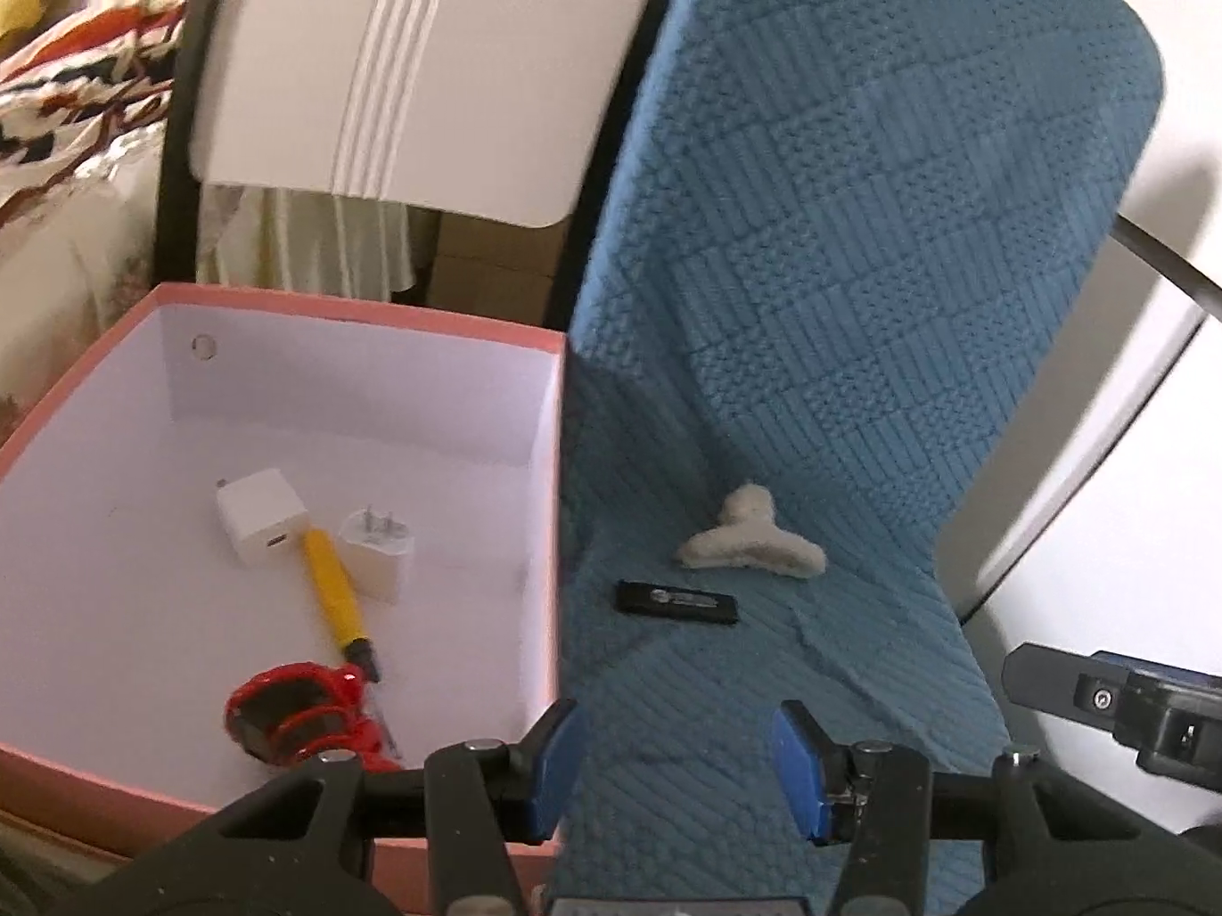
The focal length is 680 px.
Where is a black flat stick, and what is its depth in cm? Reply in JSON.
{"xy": [677, 604], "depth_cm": 45.1}
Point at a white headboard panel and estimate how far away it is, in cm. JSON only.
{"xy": [397, 99], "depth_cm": 32.6}
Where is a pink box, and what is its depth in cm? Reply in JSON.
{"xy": [263, 308], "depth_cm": 36.6}
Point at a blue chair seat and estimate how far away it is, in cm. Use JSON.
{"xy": [771, 678], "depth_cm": 43.8}
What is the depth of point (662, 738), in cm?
37.8
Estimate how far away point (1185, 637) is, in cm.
41.8
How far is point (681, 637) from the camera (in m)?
0.439
